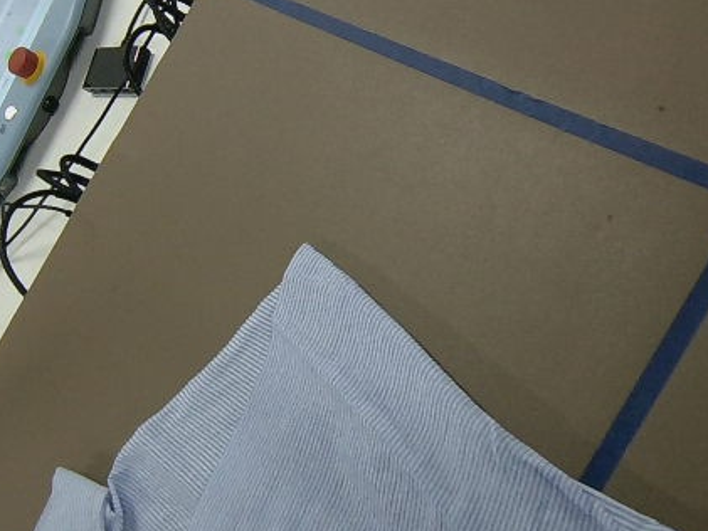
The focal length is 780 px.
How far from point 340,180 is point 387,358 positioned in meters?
0.113

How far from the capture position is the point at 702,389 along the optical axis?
0.305 meters

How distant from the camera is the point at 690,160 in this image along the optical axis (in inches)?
13.08

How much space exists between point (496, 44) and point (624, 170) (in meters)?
0.104

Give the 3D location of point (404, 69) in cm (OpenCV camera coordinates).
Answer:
(2.8, -11.0, 43.3)

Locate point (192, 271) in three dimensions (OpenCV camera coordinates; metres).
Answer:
(-0.099, 0.004, 0.481)

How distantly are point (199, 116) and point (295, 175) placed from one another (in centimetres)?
10.2

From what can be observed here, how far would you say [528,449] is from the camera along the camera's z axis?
0.329 meters

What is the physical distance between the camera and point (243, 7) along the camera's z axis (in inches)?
20.66

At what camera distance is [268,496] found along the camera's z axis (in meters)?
0.398

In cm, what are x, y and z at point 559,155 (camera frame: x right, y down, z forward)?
(9.8, -5.3, 36.7)

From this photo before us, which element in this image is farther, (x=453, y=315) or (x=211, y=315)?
(x=211, y=315)

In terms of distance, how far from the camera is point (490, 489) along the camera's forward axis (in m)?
0.329

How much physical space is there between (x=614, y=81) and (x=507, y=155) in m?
0.061

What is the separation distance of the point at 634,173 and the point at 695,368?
0.091m

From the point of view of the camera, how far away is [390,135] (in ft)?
1.397

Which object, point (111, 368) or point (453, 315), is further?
point (111, 368)

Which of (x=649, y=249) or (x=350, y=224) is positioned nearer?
(x=649, y=249)

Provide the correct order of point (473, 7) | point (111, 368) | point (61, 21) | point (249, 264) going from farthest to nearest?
point (61, 21) → point (111, 368) → point (249, 264) → point (473, 7)

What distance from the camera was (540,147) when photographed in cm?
37.4

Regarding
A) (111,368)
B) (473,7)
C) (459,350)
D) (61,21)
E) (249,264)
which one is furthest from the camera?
(61,21)

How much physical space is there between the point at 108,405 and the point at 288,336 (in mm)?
143

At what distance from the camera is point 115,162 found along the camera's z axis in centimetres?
55.3
